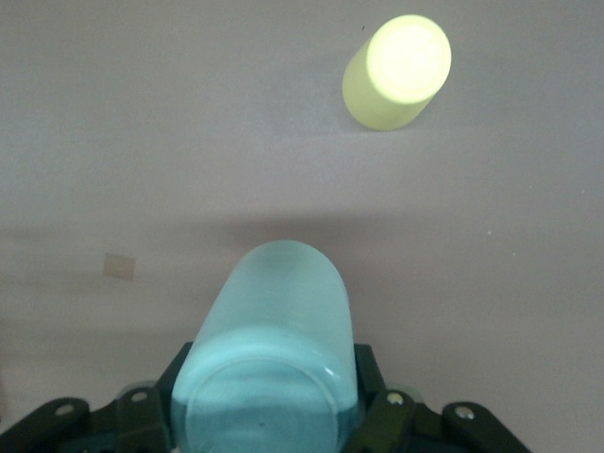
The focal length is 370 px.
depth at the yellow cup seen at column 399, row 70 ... 241 mm.
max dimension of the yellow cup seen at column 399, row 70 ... 96 mm.
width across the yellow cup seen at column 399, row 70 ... 57 mm.
